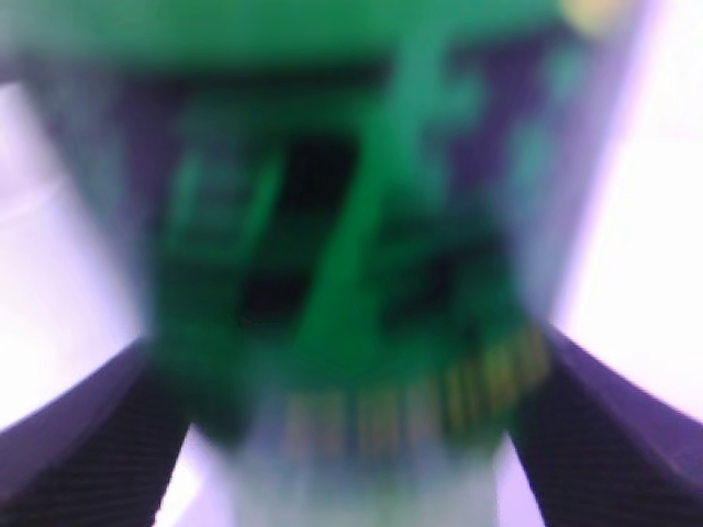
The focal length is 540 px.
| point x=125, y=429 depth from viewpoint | 0.088 meters |
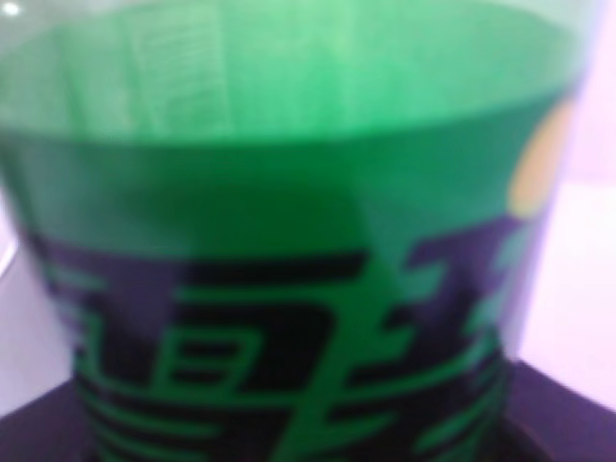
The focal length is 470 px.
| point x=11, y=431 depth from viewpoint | 0.061 meters |
